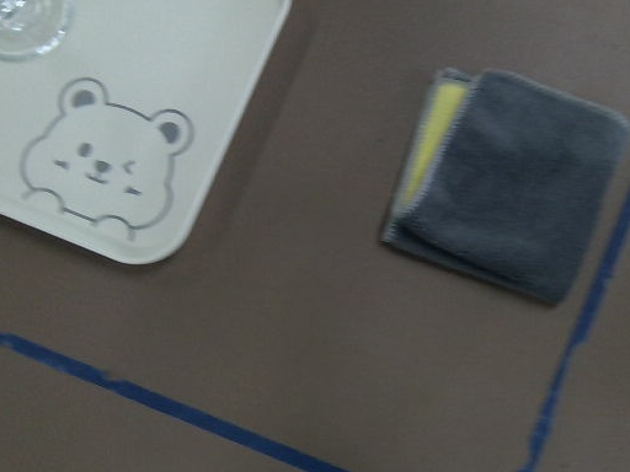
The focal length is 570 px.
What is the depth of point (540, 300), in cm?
36.1
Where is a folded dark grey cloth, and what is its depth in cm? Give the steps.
Position in the image: (519, 192)
Opposite edges: (469, 276), (540, 85)
Span in pixels = √((540 − 469)² + (276 − 85)²) = 204 px
Actual span ≈ 13.3 cm
Depth = focal length × actual span / span in pixels = 570 × 13.3 / 204 = 37.2 cm
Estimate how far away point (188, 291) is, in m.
0.364
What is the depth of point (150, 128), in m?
0.375
